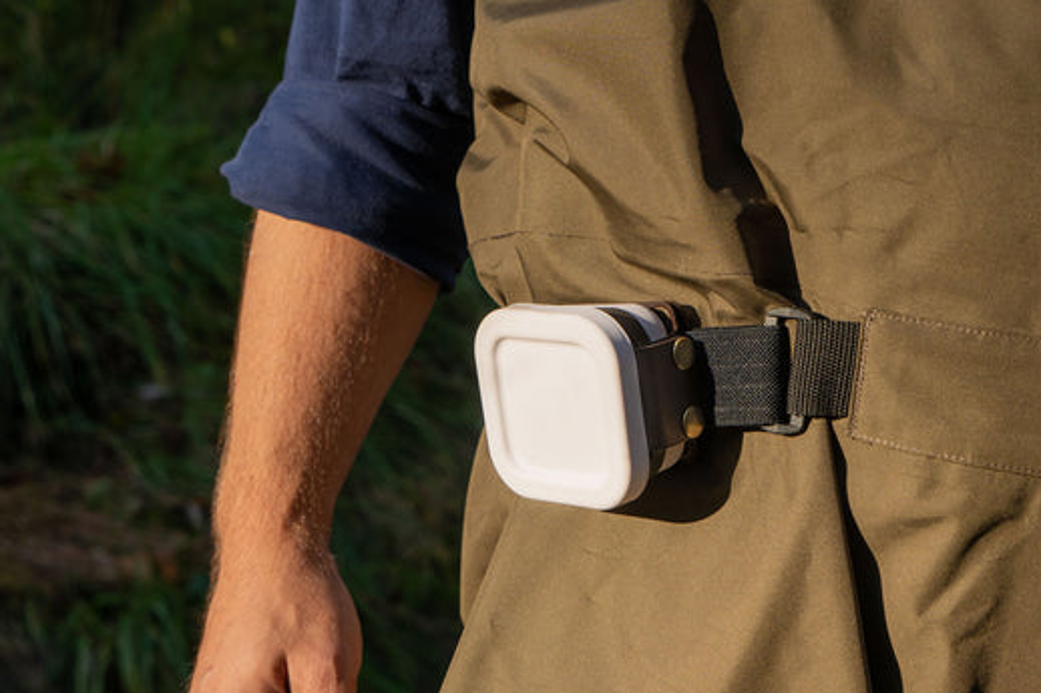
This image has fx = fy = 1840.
How far is the metal buckle at [782, 322] away from the white plastic lid at [563, 402] (centimetres)?

11.6

Tell me if the point at [867, 629] is nearer to the camera than 50cm. Answer yes or no.

No

Q: distance between the point at [933, 81] and the point at [1029, 7] (centimetres)?

5.3

I'd like the distance from the camera to the white plastic lid at [563, 402]. Use centimetres.

91.4

what is distance between the point at [867, 629] and the point at [810, 613]
Use centimetres.

3.0

Depth of the metal buckle at [782, 322] from the viewer (centimetres)?

89.0

